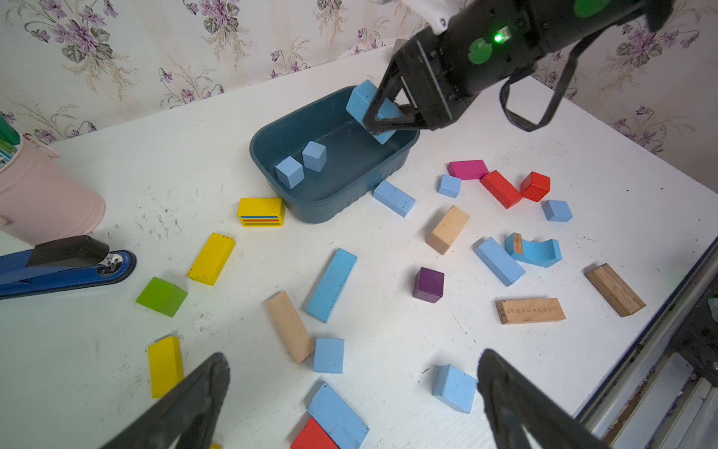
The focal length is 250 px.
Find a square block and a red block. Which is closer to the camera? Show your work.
Square block: at (163, 296), depth ≈ 28.2 cm
Red block: at (494, 181), depth ≈ 41.4 cm
Comparison: 28.2 < 41.4
Closer: square block
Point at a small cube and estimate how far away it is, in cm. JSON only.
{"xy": [454, 387], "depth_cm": 25.2}
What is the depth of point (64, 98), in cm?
42.2
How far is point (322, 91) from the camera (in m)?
0.537
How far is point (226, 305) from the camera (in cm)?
30.9
